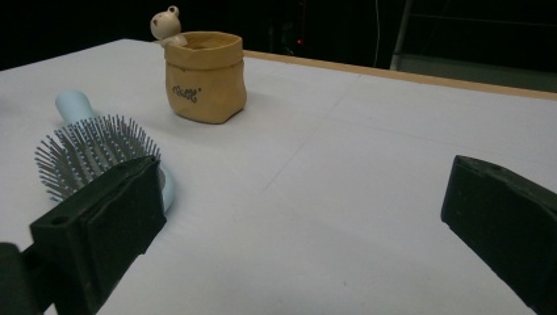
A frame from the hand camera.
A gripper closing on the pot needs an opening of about 78 millimetres.
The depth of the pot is 265 millimetres.
